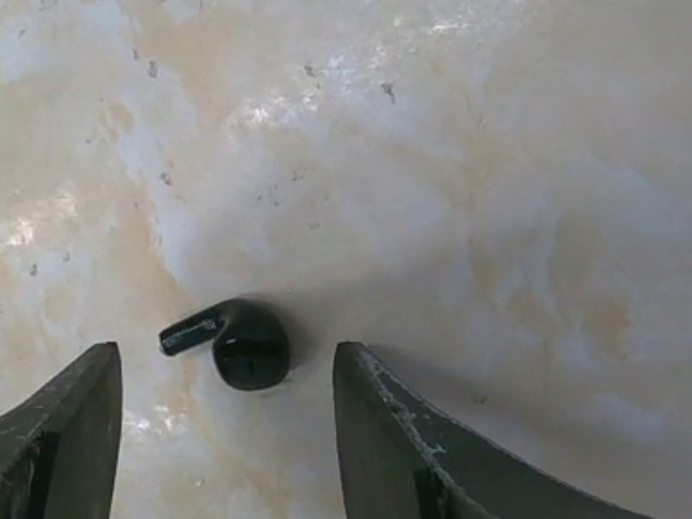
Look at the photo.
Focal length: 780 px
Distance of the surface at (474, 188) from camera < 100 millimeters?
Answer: no
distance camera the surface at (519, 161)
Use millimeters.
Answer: 131 millimeters
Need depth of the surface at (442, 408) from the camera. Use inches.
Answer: 5.8 inches
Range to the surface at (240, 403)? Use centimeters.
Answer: 16.6 centimeters
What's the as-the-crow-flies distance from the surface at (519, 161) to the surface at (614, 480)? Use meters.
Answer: 0.058 meters
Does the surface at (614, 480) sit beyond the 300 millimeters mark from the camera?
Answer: no
